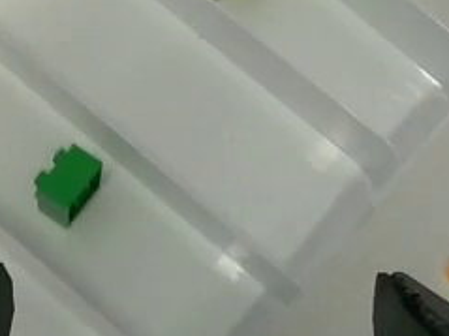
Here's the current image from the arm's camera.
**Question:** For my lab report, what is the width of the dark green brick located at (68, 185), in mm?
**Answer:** Around 26 millimetres.

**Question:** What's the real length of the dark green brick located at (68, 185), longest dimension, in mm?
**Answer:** Around 40 millimetres.

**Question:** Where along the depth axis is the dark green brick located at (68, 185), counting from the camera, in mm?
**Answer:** Around 376 millimetres.

